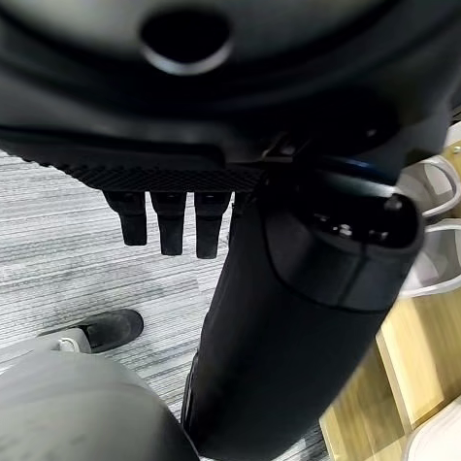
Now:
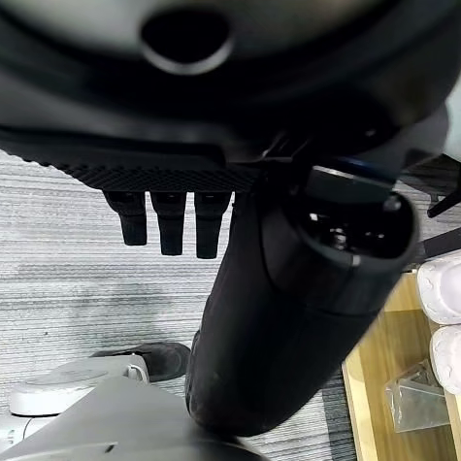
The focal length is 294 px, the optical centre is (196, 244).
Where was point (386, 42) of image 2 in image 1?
on the gripper
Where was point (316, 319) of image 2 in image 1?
on the gripper
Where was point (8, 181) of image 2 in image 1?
out of view
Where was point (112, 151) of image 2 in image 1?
on the gripper
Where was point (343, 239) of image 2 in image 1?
on the gripper
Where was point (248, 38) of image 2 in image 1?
on the gripper
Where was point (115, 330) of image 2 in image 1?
[56, 308]
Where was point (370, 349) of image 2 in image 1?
hidden
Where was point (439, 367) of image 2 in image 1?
hidden
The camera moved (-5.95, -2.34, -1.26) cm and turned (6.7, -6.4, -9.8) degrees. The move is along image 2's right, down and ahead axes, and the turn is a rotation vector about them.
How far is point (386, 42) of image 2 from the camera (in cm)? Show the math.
Match in image 1: it moves with the camera, so can't triangulate
Estimated depth ~ 4.0 cm
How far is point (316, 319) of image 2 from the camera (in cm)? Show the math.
Match in image 1: it moves with the camera, so can't triangulate
Estimated depth ~ 5.2 cm
